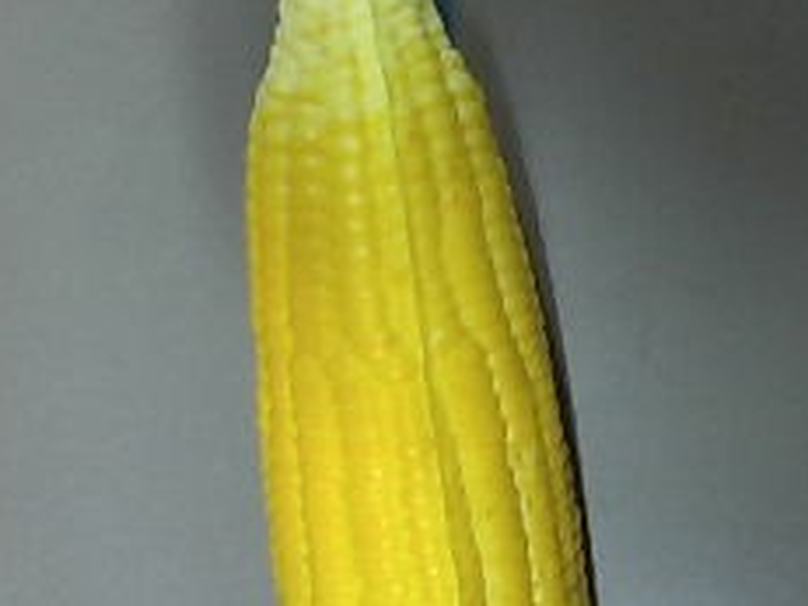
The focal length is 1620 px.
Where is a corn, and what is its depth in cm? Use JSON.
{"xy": [424, 534], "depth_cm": 24.8}
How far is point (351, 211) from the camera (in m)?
0.243
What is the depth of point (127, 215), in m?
0.286
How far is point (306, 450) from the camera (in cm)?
25.0
